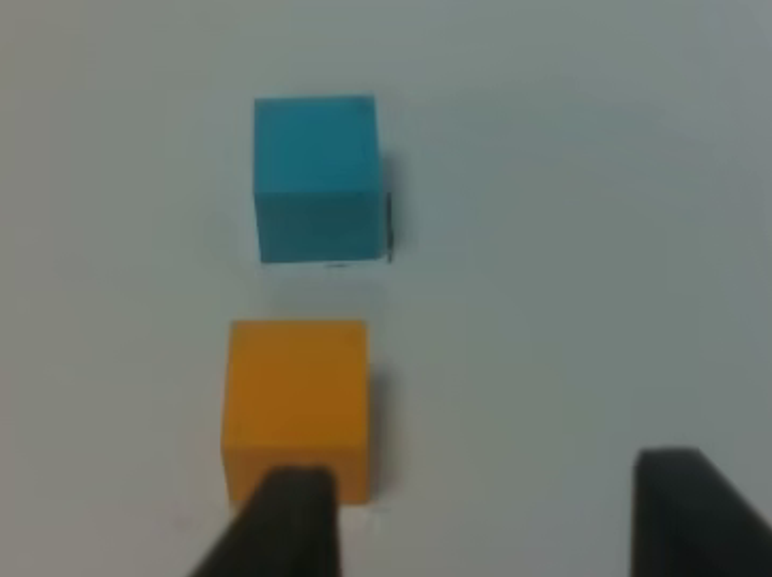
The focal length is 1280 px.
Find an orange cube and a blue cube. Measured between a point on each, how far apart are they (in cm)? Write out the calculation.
Orange cube: at (300, 409), depth ≈ 35.4 cm
Blue cube: at (315, 178), depth ≈ 40.2 cm
Gap across the image ≈ 6.4 cm
Depth gap = 40.2 − 35.4 = 4.8 cm
Distance = √(gap across the image² + depth gap²) = √(6.4² + 4.8²) = 8.0 cm
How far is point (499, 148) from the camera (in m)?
0.467
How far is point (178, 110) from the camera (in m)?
0.473
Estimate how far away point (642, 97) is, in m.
0.485
